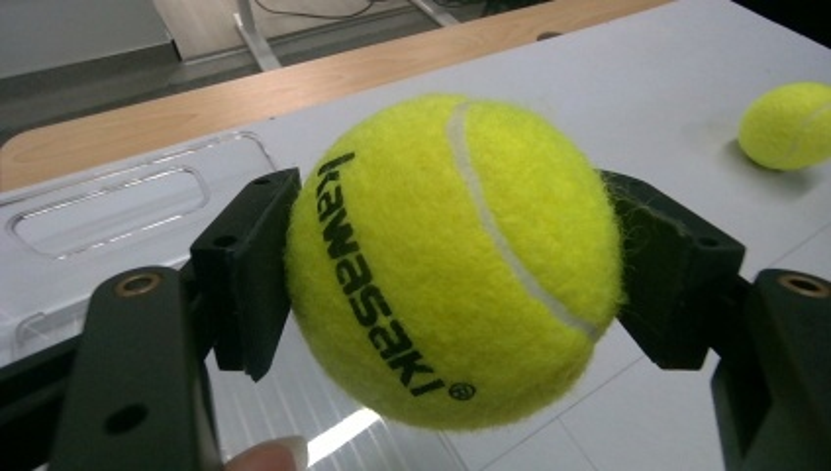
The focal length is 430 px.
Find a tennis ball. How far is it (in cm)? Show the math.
Pixel: (786, 120)
Endpoints: (784, 85), (784, 169)
Size in the image = 169 - 85 = 84 px
Physical size ≈ 6.4 cm
Depth = focal length * physical size / size in the image = 430 * 6.4 / 84 = 32.8 cm
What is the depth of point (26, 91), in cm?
144.6
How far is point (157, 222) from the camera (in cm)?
27.9
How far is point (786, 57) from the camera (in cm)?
47.4
